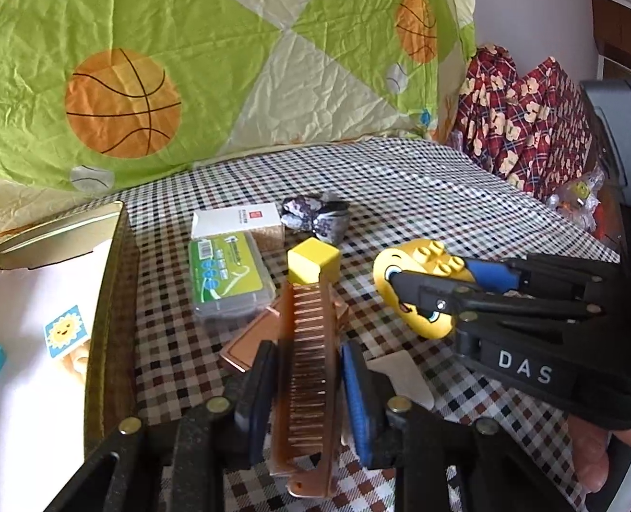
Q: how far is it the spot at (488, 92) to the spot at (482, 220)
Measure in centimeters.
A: 55.9 centimeters.
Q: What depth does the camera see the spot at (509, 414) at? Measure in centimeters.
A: 12.8 centimeters.
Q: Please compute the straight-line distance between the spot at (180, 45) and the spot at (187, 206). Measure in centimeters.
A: 21.9 centimeters.
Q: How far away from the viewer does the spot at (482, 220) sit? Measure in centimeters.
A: 32.2 centimeters.
